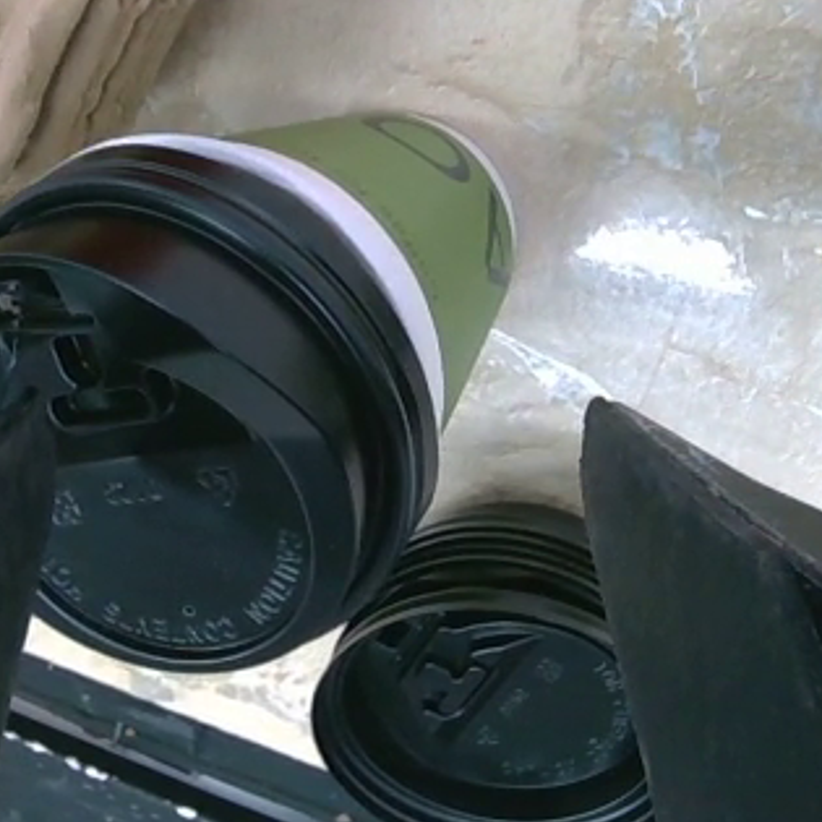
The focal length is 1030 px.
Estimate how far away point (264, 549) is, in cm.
14.9
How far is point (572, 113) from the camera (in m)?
0.245
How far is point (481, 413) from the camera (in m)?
0.281
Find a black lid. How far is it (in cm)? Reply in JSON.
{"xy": [225, 361], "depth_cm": 13.5}
